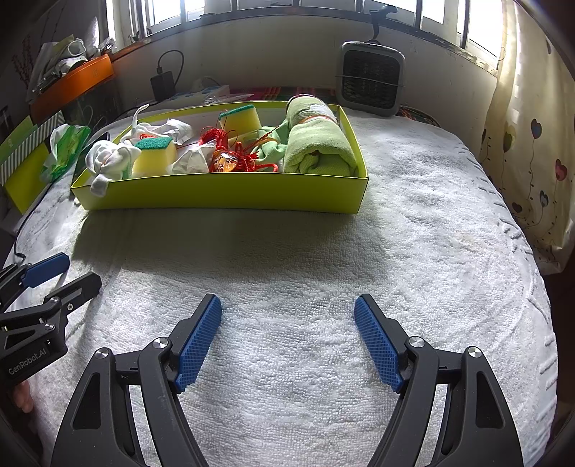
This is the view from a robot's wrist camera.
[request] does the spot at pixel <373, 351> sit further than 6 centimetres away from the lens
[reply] Yes.
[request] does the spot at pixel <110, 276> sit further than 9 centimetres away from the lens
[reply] Yes.
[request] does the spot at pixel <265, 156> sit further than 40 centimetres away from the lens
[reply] No.
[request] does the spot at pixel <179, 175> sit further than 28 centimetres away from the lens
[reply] No.
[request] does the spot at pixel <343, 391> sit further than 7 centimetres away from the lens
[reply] Yes.
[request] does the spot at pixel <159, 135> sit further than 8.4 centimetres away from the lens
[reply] Yes.
